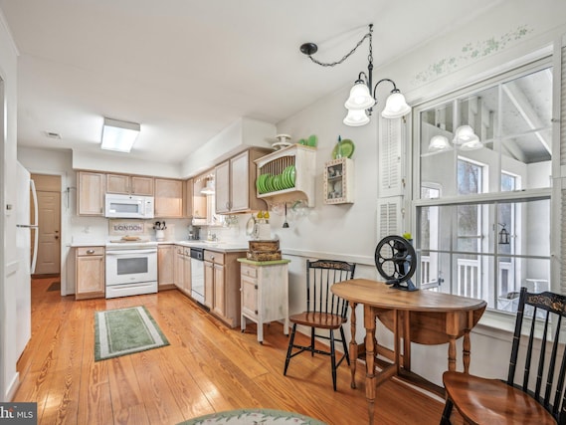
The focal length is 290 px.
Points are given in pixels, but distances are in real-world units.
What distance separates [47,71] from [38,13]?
833 mm

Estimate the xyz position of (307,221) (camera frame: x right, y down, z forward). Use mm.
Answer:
(284, 100, 3264)

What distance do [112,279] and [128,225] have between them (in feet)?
4.25

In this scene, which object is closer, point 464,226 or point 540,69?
point 540,69

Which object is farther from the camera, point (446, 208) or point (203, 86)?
point (203, 86)

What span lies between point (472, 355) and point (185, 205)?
5.57 meters

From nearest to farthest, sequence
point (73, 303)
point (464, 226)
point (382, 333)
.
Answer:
point (464, 226), point (382, 333), point (73, 303)

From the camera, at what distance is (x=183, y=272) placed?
504cm

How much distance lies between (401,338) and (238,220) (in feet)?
10.3

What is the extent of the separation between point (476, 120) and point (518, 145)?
325 millimetres

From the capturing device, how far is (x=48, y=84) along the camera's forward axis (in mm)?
2755

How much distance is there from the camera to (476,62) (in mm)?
1834

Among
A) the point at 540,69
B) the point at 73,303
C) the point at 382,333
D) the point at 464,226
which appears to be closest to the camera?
the point at 540,69

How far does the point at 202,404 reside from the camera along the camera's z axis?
6.50ft

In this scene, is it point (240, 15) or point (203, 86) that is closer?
point (240, 15)

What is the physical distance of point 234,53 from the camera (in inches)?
89.8

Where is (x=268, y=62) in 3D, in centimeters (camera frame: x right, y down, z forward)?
(-12, -125, 240)

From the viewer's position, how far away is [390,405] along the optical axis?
1.94 metres

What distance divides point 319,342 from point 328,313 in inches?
20.0

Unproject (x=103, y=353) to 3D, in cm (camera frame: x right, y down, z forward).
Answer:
(-170, 134, 277)

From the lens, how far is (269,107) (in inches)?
130

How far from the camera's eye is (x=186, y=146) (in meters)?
4.89

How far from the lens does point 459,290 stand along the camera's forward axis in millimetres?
2021
